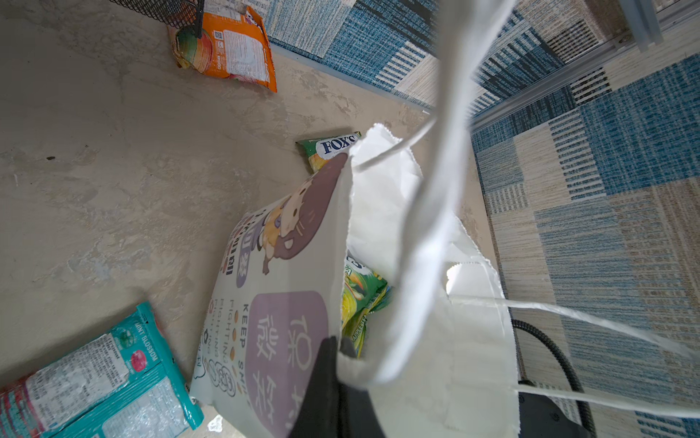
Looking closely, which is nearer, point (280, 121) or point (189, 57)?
point (189, 57)

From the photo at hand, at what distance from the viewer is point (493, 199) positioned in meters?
0.77

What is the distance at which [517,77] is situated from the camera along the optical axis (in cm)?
64.0

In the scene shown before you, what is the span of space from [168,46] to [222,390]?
0.42m

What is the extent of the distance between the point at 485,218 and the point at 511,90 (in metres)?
0.34

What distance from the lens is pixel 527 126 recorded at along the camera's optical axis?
2.286 ft

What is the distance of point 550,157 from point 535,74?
20.8 centimetres

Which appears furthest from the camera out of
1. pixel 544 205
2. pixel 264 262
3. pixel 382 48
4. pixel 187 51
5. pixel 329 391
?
pixel 544 205

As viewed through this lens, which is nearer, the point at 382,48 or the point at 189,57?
the point at 189,57

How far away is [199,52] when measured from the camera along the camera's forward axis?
1.132 ft

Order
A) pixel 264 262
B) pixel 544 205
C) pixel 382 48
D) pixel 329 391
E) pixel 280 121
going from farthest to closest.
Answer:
pixel 544 205 > pixel 382 48 > pixel 280 121 > pixel 264 262 > pixel 329 391

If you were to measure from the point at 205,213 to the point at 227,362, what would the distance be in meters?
0.21

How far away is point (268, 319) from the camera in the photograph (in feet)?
0.44

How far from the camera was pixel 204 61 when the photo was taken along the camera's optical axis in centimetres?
35.1

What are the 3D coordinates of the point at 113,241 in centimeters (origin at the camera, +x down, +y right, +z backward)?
(3.2, -25.0, -27.5)

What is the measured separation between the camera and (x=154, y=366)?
0.831 feet

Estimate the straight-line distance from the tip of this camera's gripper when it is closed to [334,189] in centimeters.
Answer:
6.4

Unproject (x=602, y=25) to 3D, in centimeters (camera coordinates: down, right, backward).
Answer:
(-36.7, 56.7, -51.6)

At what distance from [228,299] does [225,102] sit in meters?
0.30

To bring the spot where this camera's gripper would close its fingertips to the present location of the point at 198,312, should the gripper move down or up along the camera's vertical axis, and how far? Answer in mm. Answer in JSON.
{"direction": "down", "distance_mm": 65}

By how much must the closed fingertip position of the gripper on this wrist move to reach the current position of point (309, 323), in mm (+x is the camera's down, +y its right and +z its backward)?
(-7, -10, -8)

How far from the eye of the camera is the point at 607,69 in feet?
1.85

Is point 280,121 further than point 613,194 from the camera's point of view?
No

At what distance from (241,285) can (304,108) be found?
1.195ft

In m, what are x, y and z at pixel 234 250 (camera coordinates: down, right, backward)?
(0.034, -0.092, -0.223)

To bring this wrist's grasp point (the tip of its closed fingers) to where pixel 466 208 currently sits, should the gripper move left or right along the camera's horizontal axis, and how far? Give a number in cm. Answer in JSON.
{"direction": "right", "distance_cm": 36.8}

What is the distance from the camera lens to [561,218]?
2.043ft
